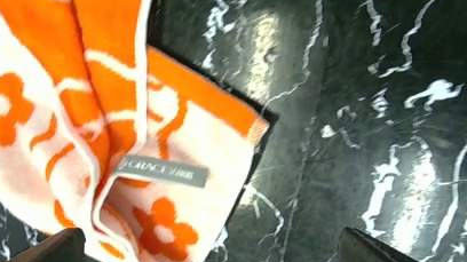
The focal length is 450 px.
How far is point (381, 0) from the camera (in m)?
0.203
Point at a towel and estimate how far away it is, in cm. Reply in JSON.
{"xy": [117, 144], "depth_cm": 28.0}
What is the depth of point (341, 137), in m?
0.234
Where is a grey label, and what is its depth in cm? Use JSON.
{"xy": [137, 167], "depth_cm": 26.2}
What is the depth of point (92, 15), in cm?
25.9
